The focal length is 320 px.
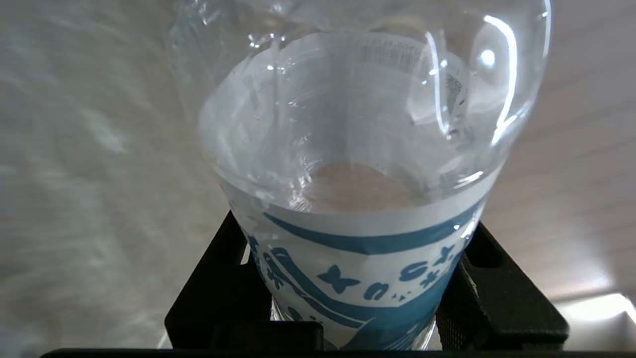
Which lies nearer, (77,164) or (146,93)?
(77,164)

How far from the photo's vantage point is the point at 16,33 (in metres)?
0.220

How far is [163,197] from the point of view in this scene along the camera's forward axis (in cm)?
28.9

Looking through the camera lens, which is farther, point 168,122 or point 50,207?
point 168,122

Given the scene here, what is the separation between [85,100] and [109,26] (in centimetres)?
9.6

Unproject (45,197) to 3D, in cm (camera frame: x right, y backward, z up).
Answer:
(-17.2, -20.0, -1.0)

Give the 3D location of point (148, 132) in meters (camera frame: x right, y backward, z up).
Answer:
(-0.159, -0.298, 0.046)

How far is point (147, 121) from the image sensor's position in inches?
11.91

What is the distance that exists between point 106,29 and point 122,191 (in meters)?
0.160

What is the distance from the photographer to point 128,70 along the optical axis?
0.302 metres

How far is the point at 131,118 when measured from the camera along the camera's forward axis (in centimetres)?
28.6

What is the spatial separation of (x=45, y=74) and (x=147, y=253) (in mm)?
149

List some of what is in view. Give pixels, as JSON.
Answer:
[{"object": "bottle", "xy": [357, 149]}]

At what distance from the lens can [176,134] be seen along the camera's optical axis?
334 millimetres

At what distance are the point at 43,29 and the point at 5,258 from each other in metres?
0.173

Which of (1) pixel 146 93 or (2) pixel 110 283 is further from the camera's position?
(1) pixel 146 93

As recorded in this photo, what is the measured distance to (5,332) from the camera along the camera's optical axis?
0.533 feet

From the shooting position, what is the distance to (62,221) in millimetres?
204
